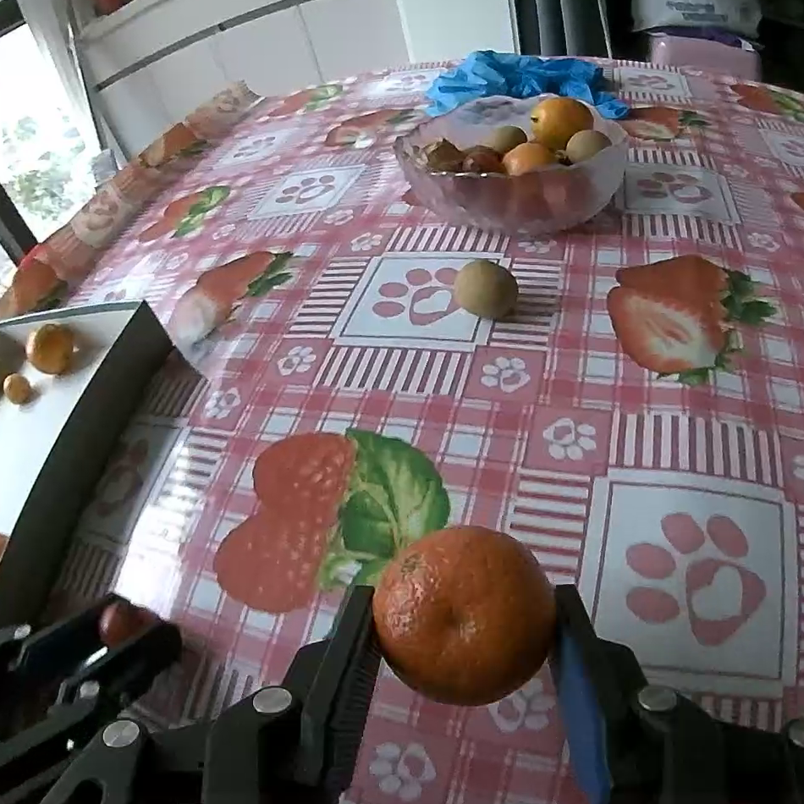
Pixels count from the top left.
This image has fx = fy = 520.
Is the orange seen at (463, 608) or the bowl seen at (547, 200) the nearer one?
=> orange
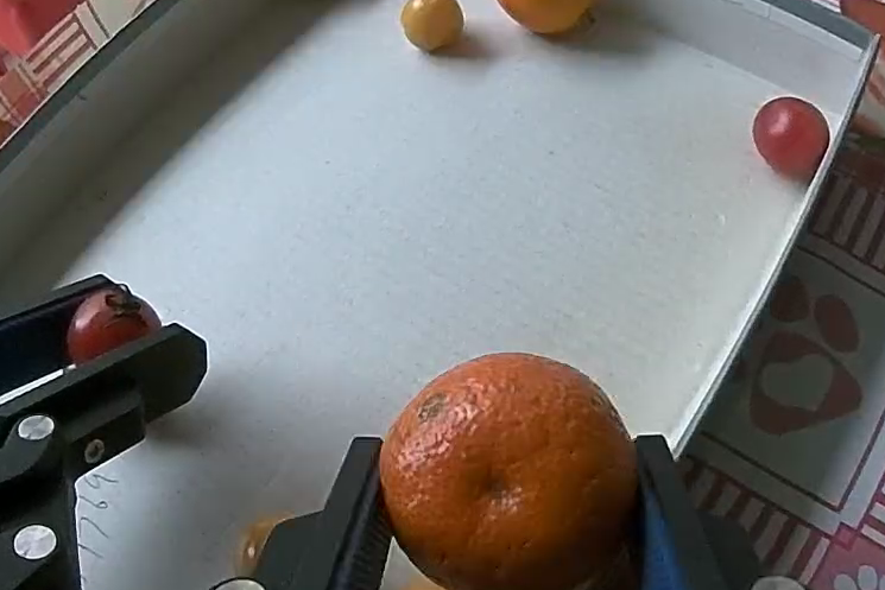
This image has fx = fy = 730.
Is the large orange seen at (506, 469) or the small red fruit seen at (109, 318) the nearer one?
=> large orange
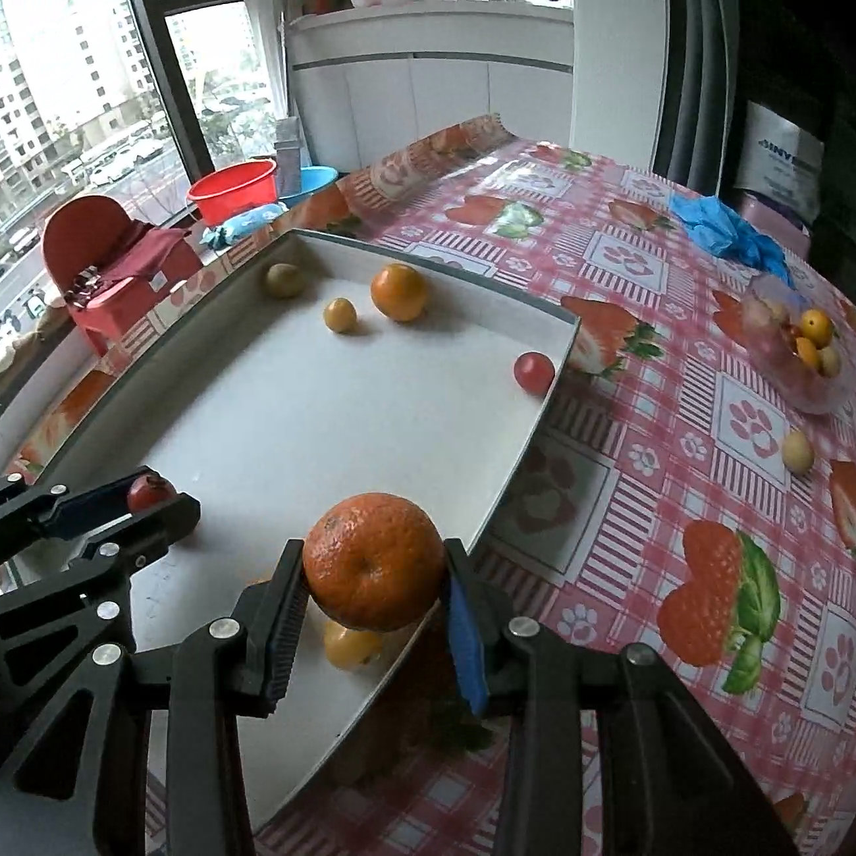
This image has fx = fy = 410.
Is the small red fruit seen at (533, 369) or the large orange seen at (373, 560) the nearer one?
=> large orange
